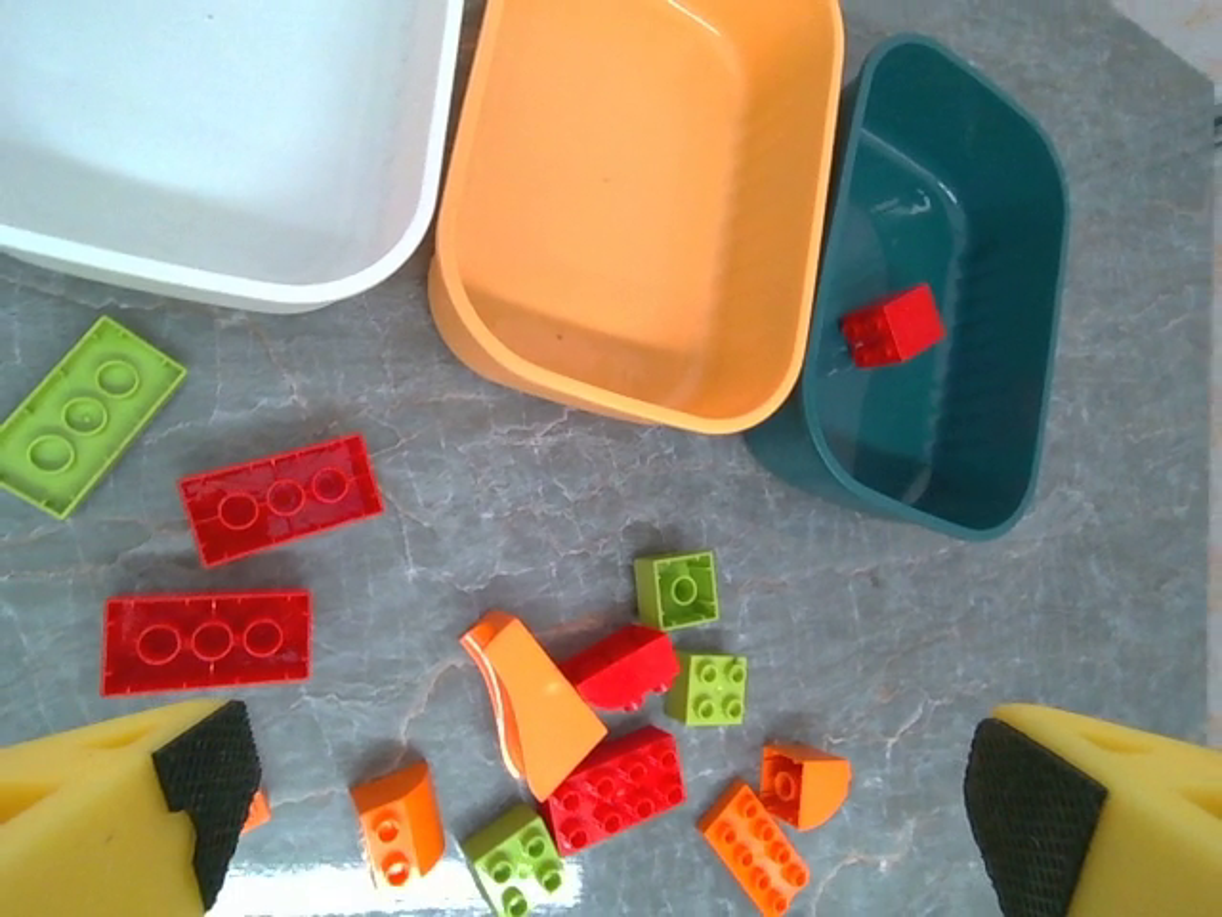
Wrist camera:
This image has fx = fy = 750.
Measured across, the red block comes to 4.6 centimeters.
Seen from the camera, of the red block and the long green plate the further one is the red block.
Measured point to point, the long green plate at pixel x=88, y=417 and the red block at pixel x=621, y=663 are 21.7 centimeters apart.
